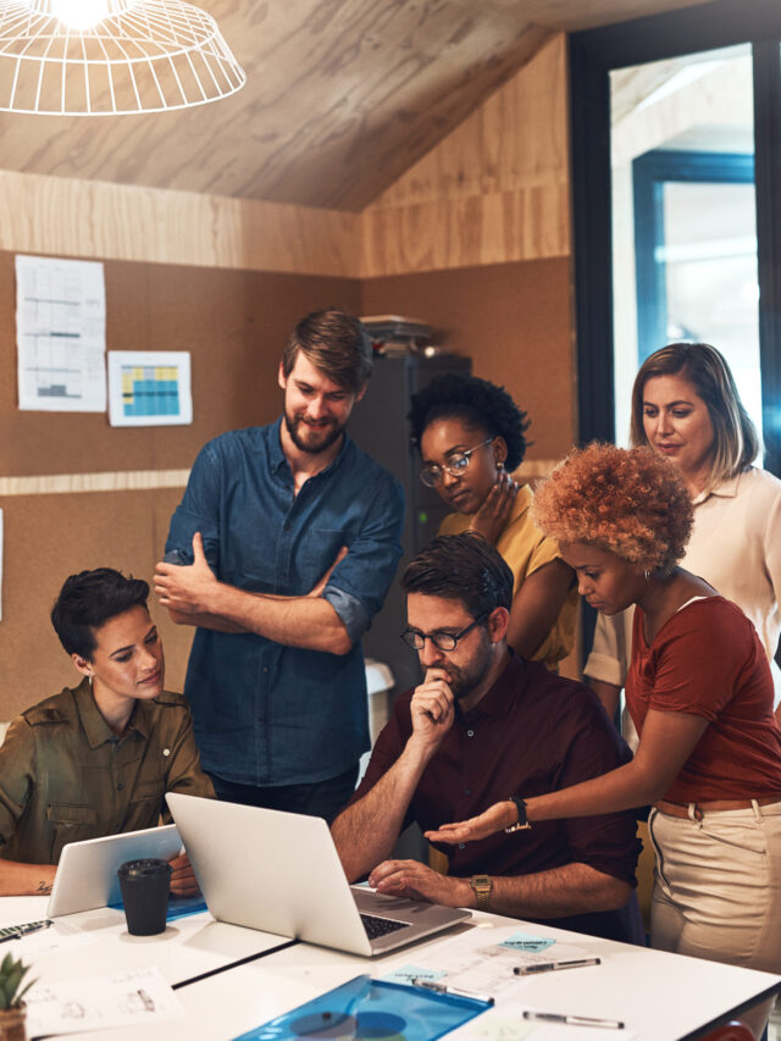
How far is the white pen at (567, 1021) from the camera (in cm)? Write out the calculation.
Edge pixels: (522, 1015), (625, 1026)
Physical size across the view ≈ 13.2 cm
Apparent size = √((625 - 522)² + (1026 - 1015)²) = 104 px
Focal length ≈ 1260 px
Depth = focal length × physical size / apparent size = 1260 × 13.2 / 104 = 159.9 cm
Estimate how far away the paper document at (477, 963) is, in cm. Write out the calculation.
Edge pixels: (382, 977), (600, 960)
Physical size across the view ≈ 31.7 cm
Apparent size = √((600 - 382)² + (977 - 960)²) = 219 px
Depth = focal length × physical size / apparent size = 1260 × 31.7 / 219 = 182.4 cm
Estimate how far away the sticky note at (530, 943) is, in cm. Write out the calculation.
Edge pixels: (498, 945), (556, 941)
Physical size across the view ≈ 8.7 cm
Apparent size = √((556 - 498)² + (945 - 941)²) = 58 px
Depth = focal length × physical size / apparent size = 1260 × 8.7 / 58 = 189.0 cm
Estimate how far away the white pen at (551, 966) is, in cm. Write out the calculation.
Edge pixels: (513, 972), (601, 959)
Physical size across the view ≈ 12.6 cm
Apparent size = √((601 - 513)² + (972 - 959)²) = 89 px
Depth = focal length × physical size / apparent size = 1260 × 12.6 / 89 = 178.4 cm
